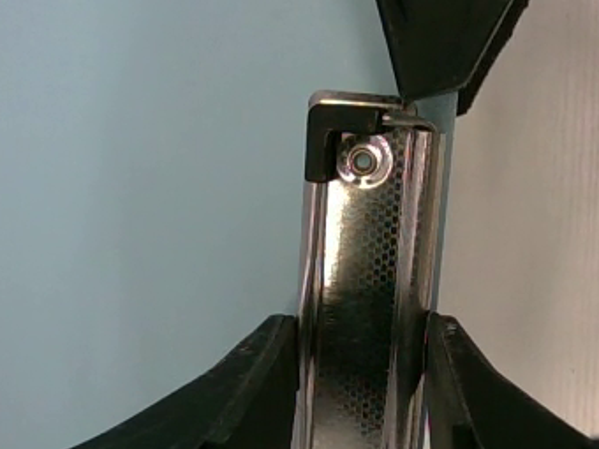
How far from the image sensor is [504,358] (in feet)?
1.075

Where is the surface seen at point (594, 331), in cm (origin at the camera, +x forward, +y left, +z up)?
(31.6, -14.2, -5.2)

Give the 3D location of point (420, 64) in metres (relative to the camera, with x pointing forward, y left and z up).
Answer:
(0.124, -0.022, 0.029)

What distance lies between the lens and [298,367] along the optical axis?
14.9cm

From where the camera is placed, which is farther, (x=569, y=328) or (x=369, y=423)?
(x=569, y=328)

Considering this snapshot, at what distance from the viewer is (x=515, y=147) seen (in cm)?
32.7

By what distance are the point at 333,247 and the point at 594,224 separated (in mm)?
219

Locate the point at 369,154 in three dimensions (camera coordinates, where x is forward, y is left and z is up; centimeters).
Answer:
(13.9, -1.4, 1.4)

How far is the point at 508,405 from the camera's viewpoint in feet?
0.298

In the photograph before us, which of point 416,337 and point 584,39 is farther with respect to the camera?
point 584,39

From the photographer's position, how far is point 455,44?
0.121 meters

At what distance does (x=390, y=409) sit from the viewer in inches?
5.63

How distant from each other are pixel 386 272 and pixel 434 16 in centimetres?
5.0

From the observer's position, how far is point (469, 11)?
0.119 meters

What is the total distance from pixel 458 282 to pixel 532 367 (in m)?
0.055

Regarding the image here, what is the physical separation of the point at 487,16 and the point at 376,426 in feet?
0.279

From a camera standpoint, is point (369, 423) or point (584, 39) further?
point (584, 39)

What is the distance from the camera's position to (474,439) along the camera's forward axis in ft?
0.261

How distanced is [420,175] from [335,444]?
60mm

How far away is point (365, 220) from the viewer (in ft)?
0.462
